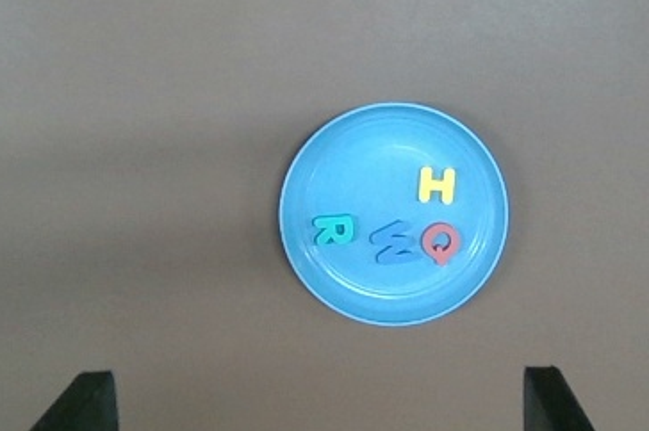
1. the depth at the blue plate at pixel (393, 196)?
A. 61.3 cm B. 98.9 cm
A
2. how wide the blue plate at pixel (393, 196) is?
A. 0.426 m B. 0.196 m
B
